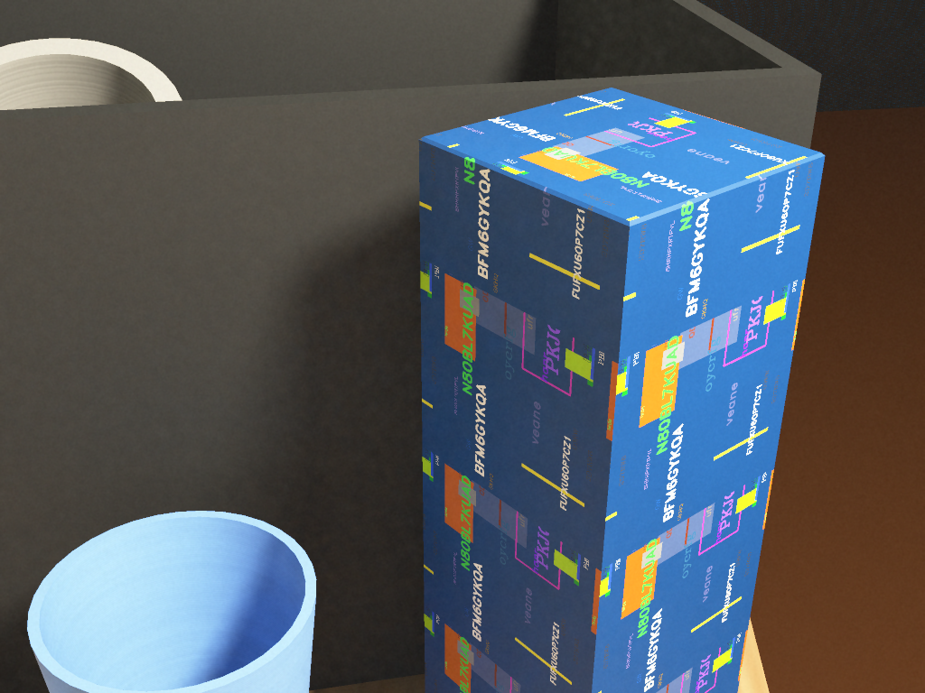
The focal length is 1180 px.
### Depth estimate for point x=785, y=457, please.
88 inches

### What distance separates point x=294, y=566 from the camera?
13 inches

### depth of point x=322, y=399
15 inches

### the depth at point x=501, y=265?
11 inches

### How far back from the lens is point x=138, y=531?
14 inches

### How far would I have to move to get from point x=294, y=566 to point x=785, y=457 in a straight line?
79 inches

